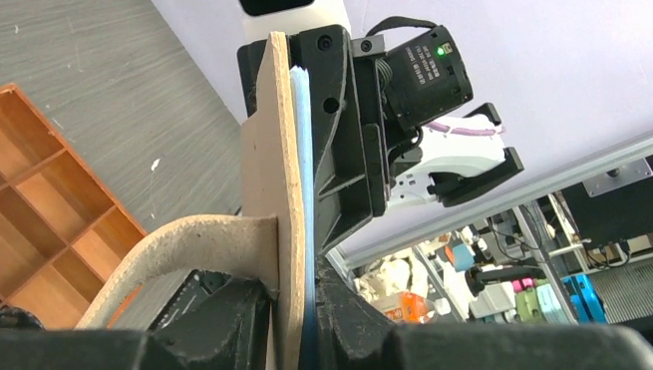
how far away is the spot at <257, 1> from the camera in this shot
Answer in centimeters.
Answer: Maybe 23.1 cm.
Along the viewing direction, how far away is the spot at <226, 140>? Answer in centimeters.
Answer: Its depth is about 83.9 cm.
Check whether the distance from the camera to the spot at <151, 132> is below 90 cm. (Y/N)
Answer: Y
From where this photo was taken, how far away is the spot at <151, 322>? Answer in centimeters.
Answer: Somewhere near 52.1 cm.
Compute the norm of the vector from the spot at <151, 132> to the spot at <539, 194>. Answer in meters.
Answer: approx 0.719 m
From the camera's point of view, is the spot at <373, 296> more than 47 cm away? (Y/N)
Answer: Y
